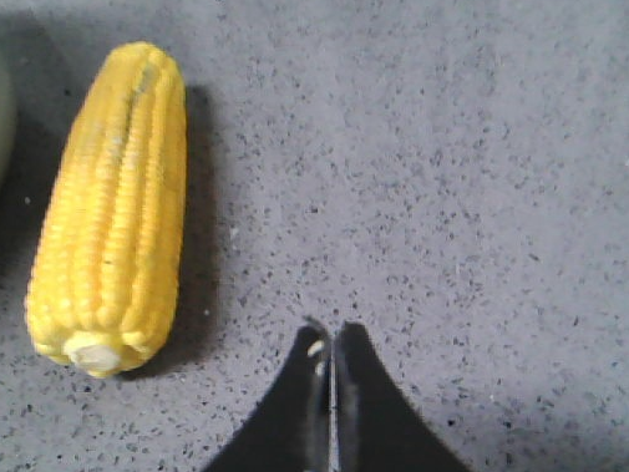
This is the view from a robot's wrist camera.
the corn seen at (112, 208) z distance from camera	215 millimetres.
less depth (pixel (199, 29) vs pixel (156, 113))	Pixel (156, 113).
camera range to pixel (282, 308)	234 millimetres.
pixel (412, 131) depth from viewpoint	277 millimetres.
